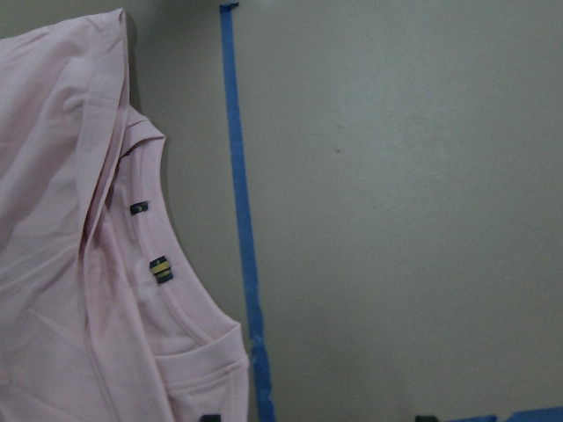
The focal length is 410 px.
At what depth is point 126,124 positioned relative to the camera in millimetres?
317

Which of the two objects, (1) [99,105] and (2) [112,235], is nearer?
(2) [112,235]

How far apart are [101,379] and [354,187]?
0.666 feet

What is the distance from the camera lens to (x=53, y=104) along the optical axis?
0.33 m

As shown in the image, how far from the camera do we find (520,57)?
0.32 m

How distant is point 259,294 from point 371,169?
0.12 meters

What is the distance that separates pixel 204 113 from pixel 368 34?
0.493ft

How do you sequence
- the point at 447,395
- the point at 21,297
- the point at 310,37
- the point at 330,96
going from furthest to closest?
the point at 310,37, the point at 330,96, the point at 21,297, the point at 447,395

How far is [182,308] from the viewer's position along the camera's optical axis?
26.0 centimetres

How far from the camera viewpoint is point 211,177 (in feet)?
0.97

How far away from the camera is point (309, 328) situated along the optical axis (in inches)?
9.90

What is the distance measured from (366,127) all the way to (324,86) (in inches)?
1.91

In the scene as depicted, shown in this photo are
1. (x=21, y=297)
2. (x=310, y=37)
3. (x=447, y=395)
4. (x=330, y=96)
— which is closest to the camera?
(x=447, y=395)

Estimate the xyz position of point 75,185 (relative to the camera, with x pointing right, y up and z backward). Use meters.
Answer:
(-0.153, 0.017, -0.299)

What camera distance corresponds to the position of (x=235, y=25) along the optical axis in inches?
13.74

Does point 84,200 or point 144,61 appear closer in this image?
point 84,200

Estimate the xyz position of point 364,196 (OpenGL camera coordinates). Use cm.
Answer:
(5.7, 0.9, -28.2)

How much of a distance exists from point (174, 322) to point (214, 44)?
0.23 m

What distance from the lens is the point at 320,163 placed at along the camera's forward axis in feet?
0.96

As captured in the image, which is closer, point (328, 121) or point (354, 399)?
point (354, 399)

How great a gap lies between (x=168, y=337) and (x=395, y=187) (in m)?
0.18

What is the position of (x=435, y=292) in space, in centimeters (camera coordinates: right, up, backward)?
(9.6, -5.2, -25.5)

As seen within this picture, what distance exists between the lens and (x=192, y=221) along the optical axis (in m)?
0.28
